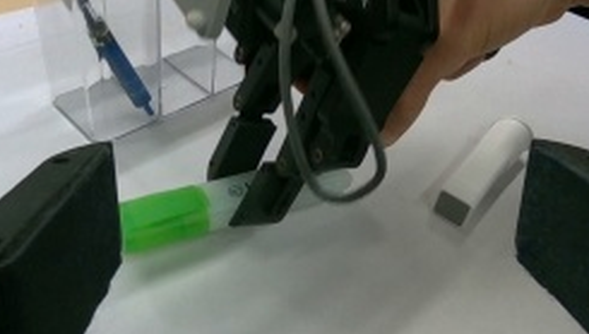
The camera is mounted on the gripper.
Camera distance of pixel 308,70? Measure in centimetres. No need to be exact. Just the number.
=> 22
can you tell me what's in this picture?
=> a black gripper with a hand behind it is holding a translucent tube with a green end over a white table, with a clear container holding a blue item and a white object nearby.
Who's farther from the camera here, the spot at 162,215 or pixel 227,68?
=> pixel 227,68
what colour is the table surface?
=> white
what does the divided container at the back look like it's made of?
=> clear plastic or acrylic
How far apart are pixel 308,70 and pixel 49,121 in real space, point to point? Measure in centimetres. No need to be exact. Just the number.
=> 17
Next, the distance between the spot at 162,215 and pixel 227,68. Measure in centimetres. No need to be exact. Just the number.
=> 14
